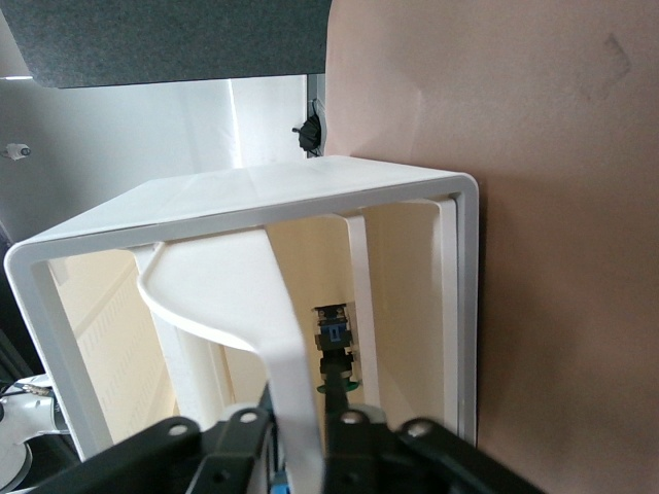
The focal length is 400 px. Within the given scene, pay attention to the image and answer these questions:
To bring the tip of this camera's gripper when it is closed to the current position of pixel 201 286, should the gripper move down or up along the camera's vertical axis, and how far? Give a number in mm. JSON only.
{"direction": "up", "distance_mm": 47}

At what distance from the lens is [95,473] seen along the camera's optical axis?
3.62 inches

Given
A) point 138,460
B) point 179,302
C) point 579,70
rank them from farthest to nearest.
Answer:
1. point 579,70
2. point 179,302
3. point 138,460

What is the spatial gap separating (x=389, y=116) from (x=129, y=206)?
0.272m

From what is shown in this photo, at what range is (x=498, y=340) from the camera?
0.947ft

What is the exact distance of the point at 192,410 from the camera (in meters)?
0.284

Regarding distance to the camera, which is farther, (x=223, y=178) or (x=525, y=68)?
(x=223, y=178)

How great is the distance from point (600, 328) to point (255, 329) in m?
0.175

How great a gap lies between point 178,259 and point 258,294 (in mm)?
74

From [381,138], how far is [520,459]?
0.339 metres

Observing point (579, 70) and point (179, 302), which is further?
point (579, 70)

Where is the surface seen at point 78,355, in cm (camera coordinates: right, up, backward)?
(-17.2, -7.1, -26.8)

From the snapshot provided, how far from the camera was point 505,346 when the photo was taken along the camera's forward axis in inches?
11.12

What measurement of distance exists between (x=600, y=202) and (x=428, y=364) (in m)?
0.210

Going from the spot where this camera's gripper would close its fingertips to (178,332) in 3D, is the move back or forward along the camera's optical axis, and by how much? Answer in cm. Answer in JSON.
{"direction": "forward", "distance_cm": 9.6}

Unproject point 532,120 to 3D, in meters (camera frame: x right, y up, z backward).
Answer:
(0.114, 0.074, -0.225)

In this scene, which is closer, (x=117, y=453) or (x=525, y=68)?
(x=117, y=453)

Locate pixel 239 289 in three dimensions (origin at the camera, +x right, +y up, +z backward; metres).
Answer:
(-0.038, -0.016, -0.165)

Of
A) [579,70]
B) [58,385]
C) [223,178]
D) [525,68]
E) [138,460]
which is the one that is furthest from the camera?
[223,178]

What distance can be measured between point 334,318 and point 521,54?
0.245 m

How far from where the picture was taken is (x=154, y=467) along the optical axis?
98mm

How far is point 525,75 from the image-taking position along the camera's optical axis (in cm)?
22.6

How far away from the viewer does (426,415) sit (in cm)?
37.6

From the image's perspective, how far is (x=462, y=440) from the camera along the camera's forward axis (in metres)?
0.108

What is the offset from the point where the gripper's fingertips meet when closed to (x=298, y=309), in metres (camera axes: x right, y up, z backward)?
(-0.022, 0.009, -0.205)

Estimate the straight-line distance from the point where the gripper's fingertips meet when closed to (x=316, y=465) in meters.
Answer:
0.036

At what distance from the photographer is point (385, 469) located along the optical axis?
10.9 centimetres
